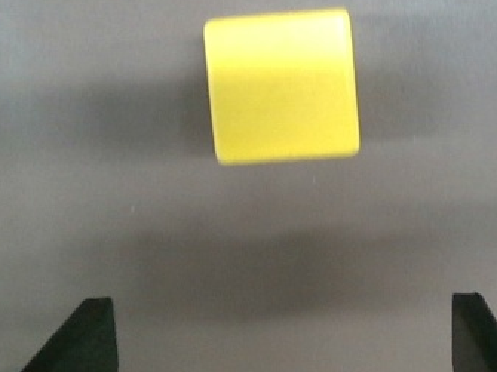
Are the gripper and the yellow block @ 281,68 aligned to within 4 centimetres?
Nope
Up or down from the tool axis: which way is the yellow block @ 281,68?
Up
